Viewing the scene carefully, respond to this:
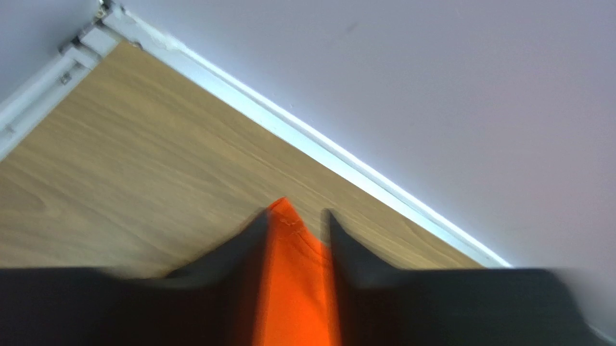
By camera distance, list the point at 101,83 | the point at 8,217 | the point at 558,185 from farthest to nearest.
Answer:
the point at 558,185 > the point at 101,83 > the point at 8,217

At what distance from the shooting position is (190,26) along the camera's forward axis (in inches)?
11.25

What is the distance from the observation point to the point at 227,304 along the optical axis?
0.066m

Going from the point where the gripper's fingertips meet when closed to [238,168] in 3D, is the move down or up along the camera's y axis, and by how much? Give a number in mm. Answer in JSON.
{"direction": "up", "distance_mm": 27}

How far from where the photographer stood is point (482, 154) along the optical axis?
0.954 feet

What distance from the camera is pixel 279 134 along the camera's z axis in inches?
12.95

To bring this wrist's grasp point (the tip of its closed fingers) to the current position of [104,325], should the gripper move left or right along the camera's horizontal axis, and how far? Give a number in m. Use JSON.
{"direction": "left", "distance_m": 0.016}

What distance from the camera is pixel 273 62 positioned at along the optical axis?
288 mm

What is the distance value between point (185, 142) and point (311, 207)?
13.6 cm

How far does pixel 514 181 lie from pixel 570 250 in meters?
0.149

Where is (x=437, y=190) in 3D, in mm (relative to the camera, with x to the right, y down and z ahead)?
(148, 15, 362)

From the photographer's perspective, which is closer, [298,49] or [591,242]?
[298,49]

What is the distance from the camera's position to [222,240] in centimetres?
27.2

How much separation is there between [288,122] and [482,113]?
7.25 inches

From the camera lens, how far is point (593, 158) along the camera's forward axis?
25.0cm

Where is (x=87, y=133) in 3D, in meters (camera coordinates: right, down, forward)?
(-0.178, -0.035, 0.249)

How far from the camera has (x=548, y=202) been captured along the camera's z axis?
312 mm

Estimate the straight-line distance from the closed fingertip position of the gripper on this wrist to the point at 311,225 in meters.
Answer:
0.170

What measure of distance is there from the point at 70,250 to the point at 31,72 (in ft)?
0.488

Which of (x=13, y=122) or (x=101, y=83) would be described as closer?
(x=13, y=122)

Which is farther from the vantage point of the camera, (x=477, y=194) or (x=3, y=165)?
(x=477, y=194)

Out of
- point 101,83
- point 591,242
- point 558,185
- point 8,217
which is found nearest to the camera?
point 8,217

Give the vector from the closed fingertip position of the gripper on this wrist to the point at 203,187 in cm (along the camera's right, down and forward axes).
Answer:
(-8.9, -1.0, 13.0)

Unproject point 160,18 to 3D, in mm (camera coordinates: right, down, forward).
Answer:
(-139, -149, 289)

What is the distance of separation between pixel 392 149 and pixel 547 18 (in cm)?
17.2

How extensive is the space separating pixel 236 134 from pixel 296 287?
15.6 centimetres

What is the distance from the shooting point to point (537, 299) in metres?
0.031
